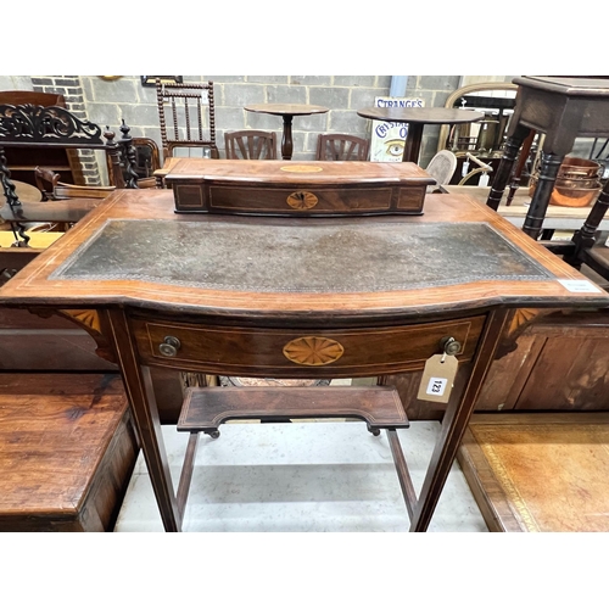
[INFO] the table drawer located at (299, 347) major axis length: 54.9 centimetres
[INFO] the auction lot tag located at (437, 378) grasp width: 5.3 centimetres
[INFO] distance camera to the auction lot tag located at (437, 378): 94.0 centimetres
